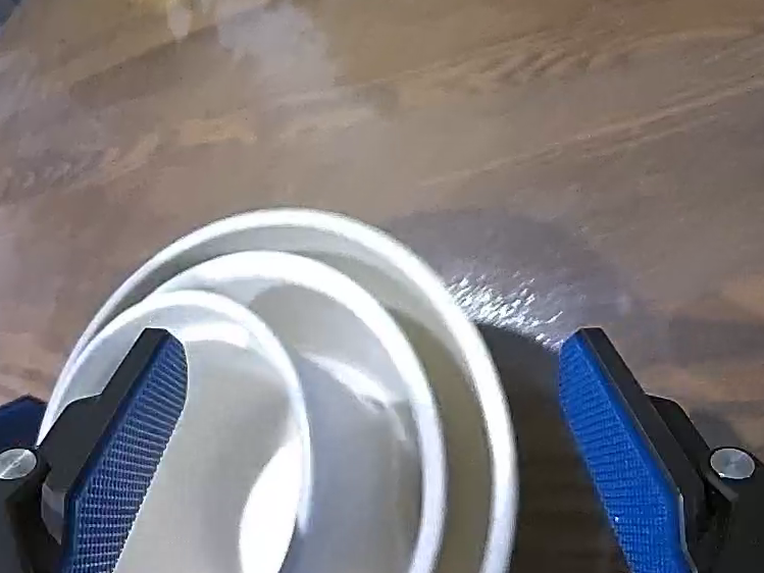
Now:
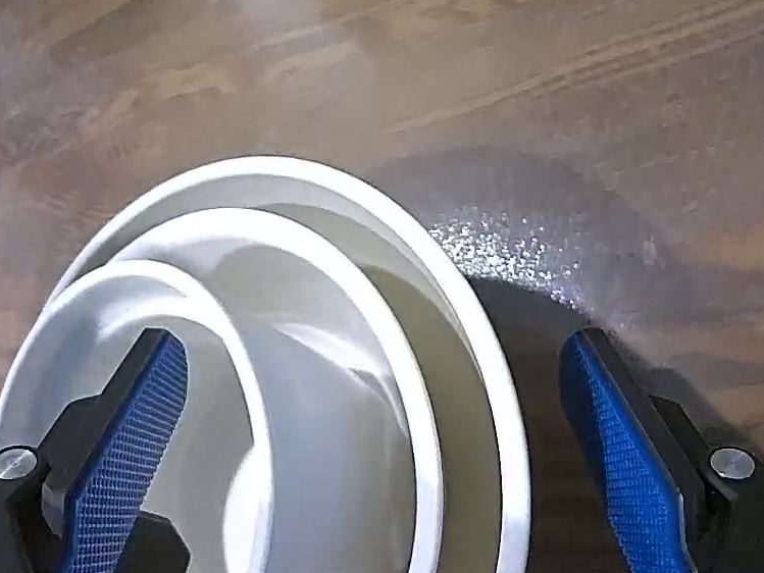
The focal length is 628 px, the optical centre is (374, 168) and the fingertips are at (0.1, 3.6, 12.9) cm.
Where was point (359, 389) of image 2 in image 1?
[371, 414]
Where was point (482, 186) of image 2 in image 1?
[480, 242]
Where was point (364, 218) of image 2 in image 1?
[384, 265]
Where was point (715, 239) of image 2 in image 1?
[681, 295]
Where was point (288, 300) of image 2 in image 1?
[312, 334]
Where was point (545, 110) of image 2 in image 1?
[538, 178]
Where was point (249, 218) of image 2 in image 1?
[281, 260]
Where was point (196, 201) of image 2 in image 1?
[231, 246]
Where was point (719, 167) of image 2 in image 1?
[686, 233]
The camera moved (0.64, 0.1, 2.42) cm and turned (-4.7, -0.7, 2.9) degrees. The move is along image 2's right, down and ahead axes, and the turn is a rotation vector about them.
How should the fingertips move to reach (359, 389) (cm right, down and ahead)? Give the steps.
Match in image 1: (371, 414)
Lens distortion: too large to triangulate
Estimated depth ≈ 11.5 cm
Right of the camera ≈ -0.3 cm
Down from the camera ≈ 4.2 cm
Offset = (right, down, depth) − fingertips = (-0.3, 4.2, 11.5) − (0.1, 3.6, 12.9) = (-0.4, 0.6, -1.4) cm
Would the fingertips close on that exact spot? yes
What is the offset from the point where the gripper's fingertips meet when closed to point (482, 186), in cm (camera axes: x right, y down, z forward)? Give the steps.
Match in image 1: (480, 242)
Lens distortion: small
Without the rotation = (480, 242) rotated by (4.7, 0.7, -2.9) degrees = (490, 185)
Parallax in x = 490 − 482 = 8 px, too small to triangulate
Estimated depth ≈ 17.1 cm
Right of the camera = (x − centre x) × depth ÷ focal length = (482 − 374) × 17.1 ÷ 628 = 2.9 cm
Down from the camera = (y − centre y) × depth ÷ focal length = (186 − 168) × 17.1 ÷ 628 = 0.5 cm
Offset = (right, down, depth) − fingertips = (2.9, 0.5, 17.1) − (0.1, 3.6, 12.9) = (2.8, -3.1, 4.2) cm
Would the fingertips close on that exact spot? no
